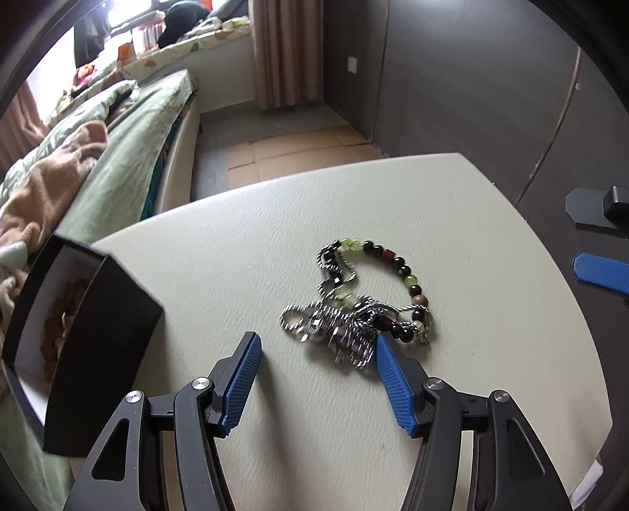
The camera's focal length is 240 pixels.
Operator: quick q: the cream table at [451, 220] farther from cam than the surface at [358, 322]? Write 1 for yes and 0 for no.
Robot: 1
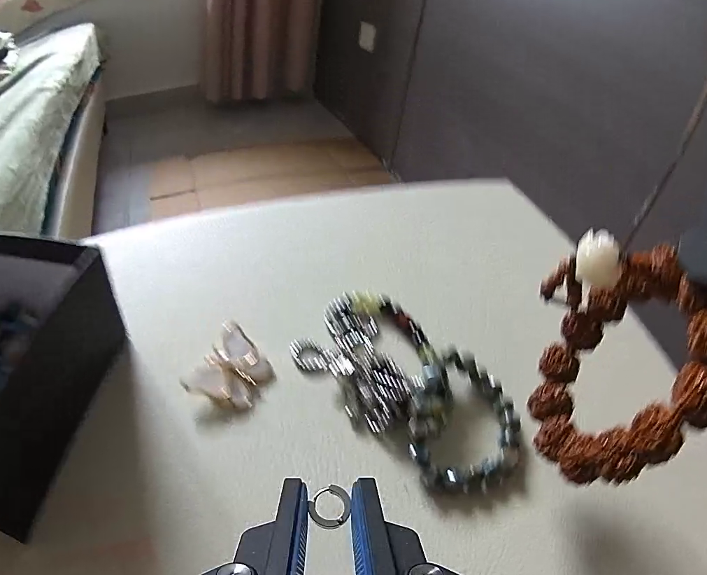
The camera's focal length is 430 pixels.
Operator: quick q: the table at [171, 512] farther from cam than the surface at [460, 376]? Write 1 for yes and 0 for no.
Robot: 0
